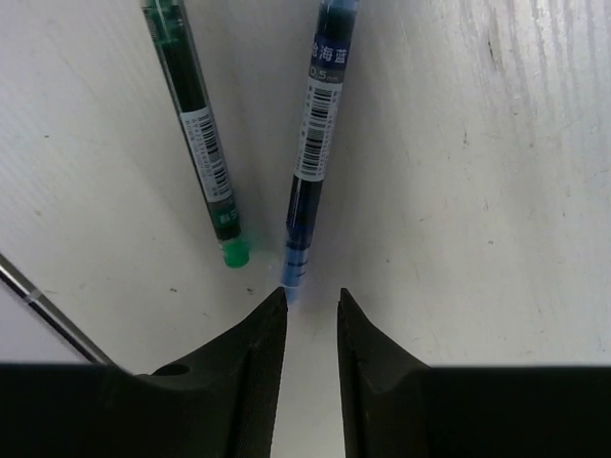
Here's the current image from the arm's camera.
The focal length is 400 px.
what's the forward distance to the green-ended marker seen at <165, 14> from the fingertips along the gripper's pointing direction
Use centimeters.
That'd be 3.1 centimeters.

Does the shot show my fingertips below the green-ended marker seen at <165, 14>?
Yes.

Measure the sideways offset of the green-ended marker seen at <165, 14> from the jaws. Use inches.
1.4 inches to the left, approximately.

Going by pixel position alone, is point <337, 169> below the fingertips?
No.

